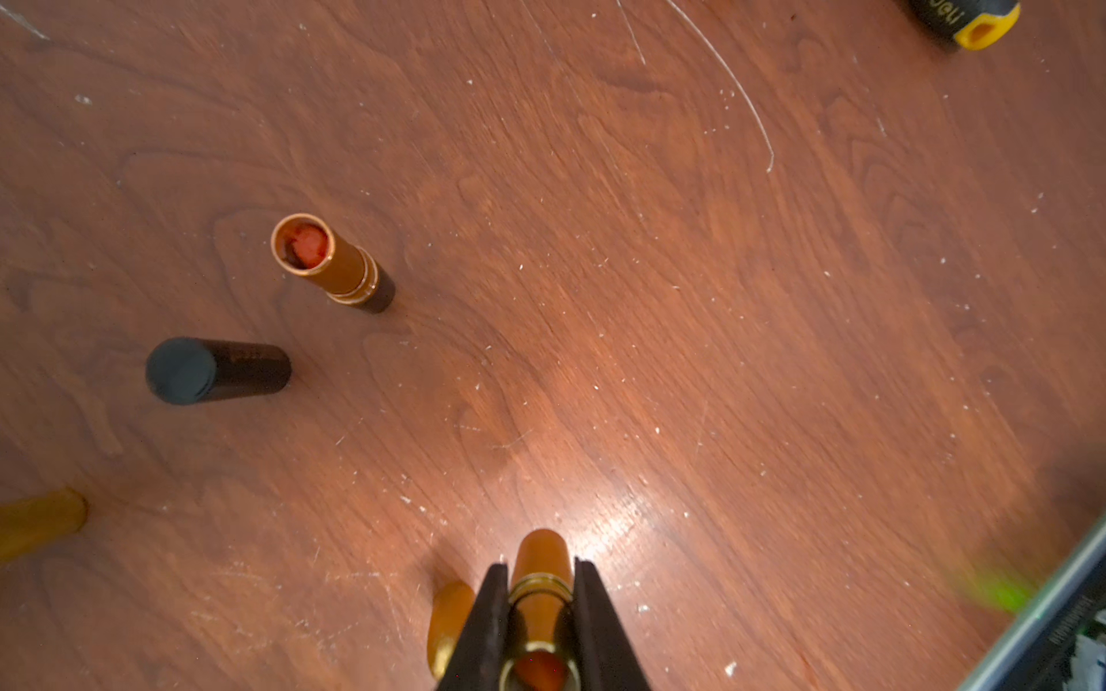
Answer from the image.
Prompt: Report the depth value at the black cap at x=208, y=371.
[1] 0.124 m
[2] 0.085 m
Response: 1

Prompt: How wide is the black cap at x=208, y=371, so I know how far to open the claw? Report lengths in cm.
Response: 1.9 cm.

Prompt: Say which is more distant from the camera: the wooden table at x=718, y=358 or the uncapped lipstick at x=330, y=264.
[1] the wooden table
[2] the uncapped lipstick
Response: 1

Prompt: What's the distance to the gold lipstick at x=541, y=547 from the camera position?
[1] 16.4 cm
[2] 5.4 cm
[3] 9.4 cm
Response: 3

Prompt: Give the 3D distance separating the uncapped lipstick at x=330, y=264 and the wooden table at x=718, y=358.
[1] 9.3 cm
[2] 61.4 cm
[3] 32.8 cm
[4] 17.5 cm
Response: 4

